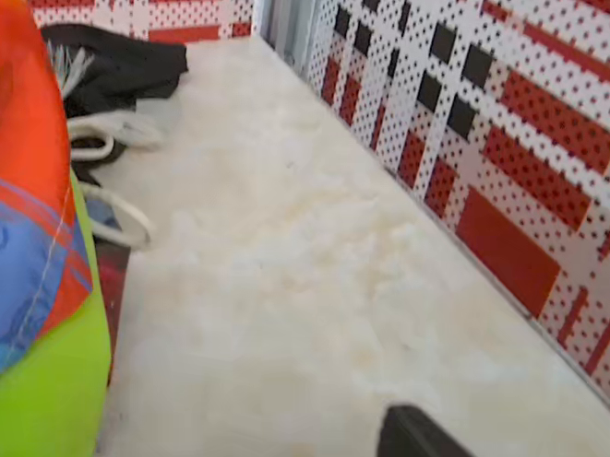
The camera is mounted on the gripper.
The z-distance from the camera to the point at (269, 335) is 304 mm.
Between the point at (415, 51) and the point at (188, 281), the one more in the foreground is the point at (188, 281).
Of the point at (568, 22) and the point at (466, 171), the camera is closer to the point at (568, 22).
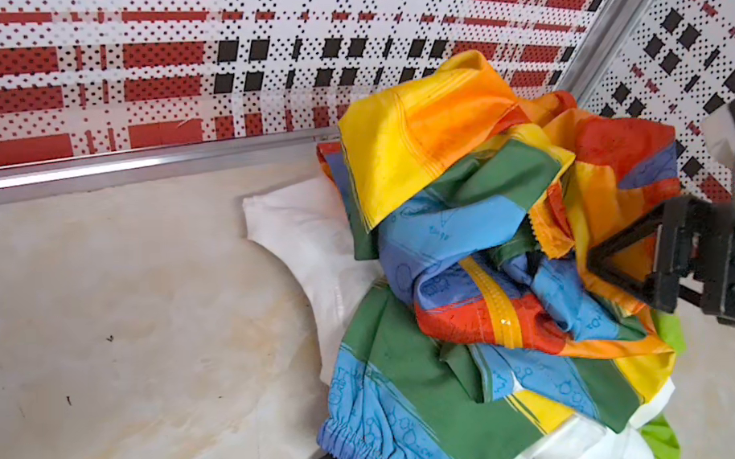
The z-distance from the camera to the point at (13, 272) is 399 mm.
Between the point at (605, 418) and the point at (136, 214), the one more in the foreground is the point at (605, 418).
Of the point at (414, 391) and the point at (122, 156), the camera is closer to the point at (414, 391).
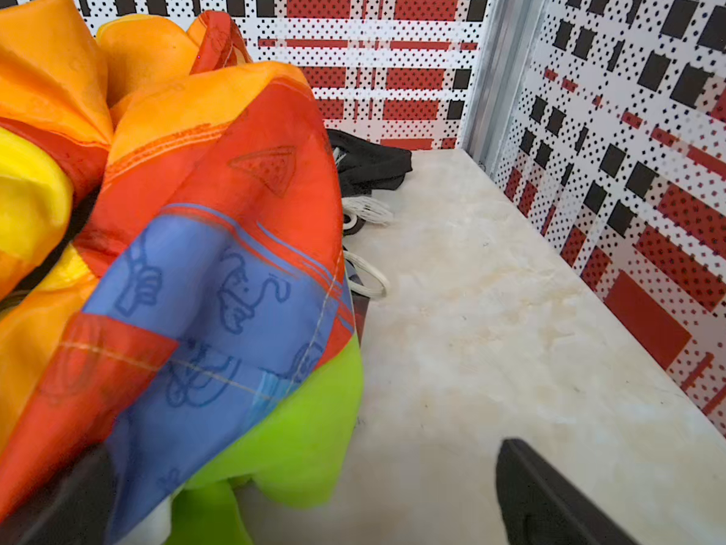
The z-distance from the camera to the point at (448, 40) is 454 mm.
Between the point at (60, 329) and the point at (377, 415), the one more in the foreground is the point at (60, 329).
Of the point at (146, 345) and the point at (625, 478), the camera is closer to the point at (146, 345).
